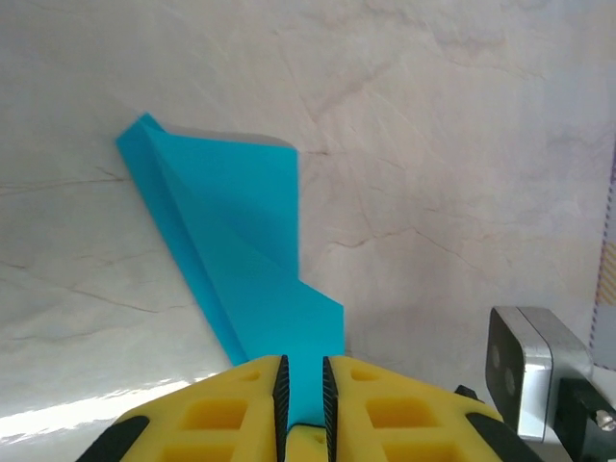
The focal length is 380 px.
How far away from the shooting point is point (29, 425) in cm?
12.2

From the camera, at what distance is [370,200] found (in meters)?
0.209

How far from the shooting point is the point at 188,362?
0.153 meters

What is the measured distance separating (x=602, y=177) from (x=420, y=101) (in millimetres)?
373

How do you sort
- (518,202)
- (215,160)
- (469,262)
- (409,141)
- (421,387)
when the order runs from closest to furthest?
(421,387) → (215,160) → (409,141) → (469,262) → (518,202)

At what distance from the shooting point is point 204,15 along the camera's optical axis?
0.144m

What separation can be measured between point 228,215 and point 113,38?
74mm

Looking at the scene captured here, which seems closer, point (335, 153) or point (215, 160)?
point (215, 160)

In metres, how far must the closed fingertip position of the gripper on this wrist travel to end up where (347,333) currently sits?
0.120

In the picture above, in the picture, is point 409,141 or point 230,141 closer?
point 230,141

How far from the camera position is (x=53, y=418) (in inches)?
4.95

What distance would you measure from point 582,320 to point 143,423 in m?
0.551

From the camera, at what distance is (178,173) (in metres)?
0.143

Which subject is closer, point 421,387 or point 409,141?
point 421,387

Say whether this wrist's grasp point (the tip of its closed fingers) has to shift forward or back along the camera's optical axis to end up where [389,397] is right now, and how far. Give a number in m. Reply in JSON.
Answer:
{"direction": "back", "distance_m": 0.023}

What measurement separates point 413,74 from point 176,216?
0.163 m

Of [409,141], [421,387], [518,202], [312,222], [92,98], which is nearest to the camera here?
[421,387]

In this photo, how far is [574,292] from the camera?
16.98 inches

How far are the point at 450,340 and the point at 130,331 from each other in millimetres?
224

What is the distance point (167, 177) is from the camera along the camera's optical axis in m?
0.140

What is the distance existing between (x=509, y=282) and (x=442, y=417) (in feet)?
1.009

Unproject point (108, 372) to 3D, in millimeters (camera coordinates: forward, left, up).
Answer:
(135, 70, -50)

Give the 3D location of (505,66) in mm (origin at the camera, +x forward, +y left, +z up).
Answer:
(288, -157, 127)

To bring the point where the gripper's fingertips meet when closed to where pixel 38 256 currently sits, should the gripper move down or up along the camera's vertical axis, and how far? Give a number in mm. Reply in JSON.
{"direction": "up", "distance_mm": 27}

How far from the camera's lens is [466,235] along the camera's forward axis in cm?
27.5

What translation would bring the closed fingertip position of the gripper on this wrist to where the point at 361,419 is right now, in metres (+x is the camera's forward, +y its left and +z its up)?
(-0.031, -0.009, 0.004)

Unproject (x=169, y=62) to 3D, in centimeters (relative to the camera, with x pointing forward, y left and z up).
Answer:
(13.8, 4.9, 6.2)
